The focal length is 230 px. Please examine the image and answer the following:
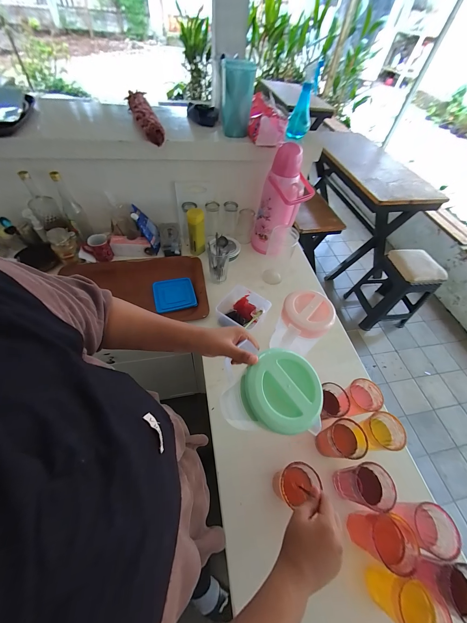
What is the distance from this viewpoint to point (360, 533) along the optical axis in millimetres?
464

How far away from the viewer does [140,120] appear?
699 mm

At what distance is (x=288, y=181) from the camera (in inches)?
30.86

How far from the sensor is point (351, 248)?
2.294 metres

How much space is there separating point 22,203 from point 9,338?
0.874 meters

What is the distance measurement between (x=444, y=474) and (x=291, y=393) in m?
1.500

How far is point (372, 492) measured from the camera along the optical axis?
18.90 inches

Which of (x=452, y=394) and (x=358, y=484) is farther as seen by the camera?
(x=452, y=394)

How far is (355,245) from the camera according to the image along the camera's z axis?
2.393 meters

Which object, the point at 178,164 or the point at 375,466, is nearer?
the point at 375,466

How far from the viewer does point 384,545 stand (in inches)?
17.01

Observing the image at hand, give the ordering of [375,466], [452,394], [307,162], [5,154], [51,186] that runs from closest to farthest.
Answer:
[375,466] < [5,154] < [51,186] < [307,162] < [452,394]

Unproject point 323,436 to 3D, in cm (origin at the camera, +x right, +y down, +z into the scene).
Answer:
(22.1, 30.8, 56.4)

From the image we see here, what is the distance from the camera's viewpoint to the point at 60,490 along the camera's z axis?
144 millimetres

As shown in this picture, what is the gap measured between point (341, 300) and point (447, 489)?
1311mm

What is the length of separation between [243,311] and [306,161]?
0.589 meters

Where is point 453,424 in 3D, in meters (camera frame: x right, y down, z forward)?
(1.276, 0.654, 1.329)

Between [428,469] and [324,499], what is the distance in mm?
1313

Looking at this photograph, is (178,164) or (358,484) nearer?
(358,484)

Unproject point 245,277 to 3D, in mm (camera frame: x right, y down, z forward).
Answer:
(47, -135, 904)

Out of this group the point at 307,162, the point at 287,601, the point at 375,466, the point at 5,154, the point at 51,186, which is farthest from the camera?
the point at 307,162

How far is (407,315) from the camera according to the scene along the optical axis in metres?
1.660

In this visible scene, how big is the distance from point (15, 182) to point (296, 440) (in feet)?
3.648
